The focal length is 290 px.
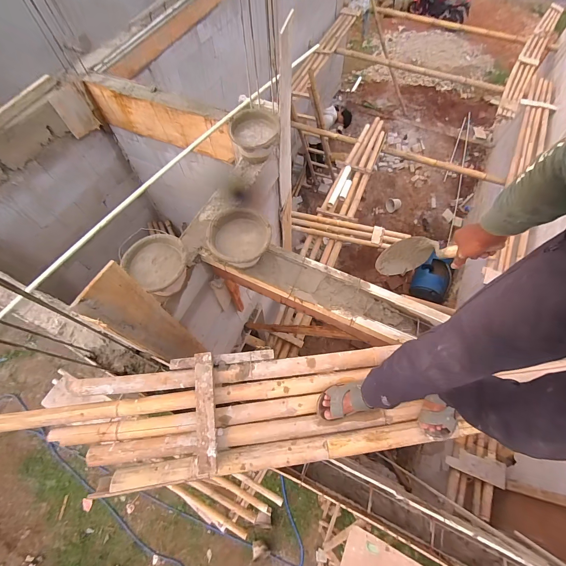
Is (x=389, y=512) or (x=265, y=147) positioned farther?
(x=265, y=147)

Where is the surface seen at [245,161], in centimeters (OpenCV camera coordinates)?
(-20.3, -65.4, 157.3)

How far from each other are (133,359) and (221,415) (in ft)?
1.431

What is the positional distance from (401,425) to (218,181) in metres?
2.162

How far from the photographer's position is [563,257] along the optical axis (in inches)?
15.63

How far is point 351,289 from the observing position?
1.238 meters

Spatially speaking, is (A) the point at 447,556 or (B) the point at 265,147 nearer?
(A) the point at 447,556

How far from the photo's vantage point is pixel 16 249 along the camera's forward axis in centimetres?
198.5

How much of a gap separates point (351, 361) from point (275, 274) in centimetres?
48.2

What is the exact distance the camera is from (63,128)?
6.827ft

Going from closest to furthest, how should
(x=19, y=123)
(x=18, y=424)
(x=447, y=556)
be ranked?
(x=447, y=556)
(x=18, y=424)
(x=19, y=123)

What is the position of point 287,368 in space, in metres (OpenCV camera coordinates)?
(0.016, 0.305, 1.045)

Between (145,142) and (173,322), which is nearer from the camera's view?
(173,322)

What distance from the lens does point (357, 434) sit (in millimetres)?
964

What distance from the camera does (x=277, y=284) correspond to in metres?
1.279

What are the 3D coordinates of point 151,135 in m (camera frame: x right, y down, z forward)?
(-0.979, -1.101, 2.183)

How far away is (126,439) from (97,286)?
1.741 feet

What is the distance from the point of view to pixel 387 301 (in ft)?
4.044

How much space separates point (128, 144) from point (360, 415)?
2.660 metres

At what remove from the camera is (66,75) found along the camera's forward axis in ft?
6.568

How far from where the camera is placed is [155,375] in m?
1.039

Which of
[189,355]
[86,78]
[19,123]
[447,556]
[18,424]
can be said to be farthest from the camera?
[86,78]

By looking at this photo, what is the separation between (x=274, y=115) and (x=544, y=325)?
1.534 metres
